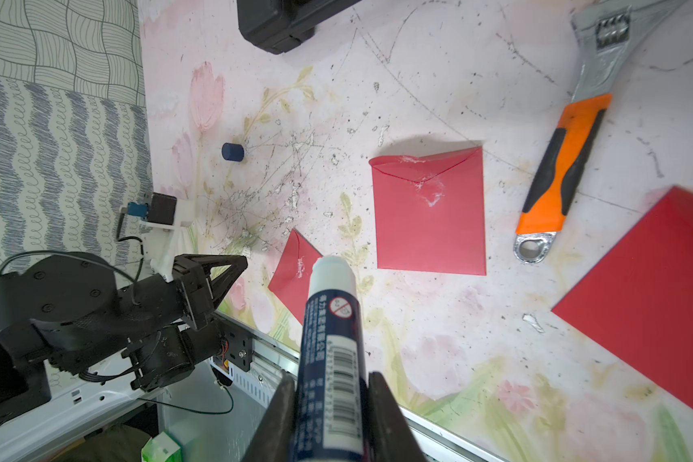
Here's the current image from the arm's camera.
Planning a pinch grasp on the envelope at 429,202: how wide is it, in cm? About 10.7 cm.
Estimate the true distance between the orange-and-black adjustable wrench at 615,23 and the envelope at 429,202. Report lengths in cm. About 16.2 cm.
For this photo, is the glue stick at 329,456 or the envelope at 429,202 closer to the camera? The glue stick.
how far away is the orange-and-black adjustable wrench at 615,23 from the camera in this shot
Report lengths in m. About 0.178 m.
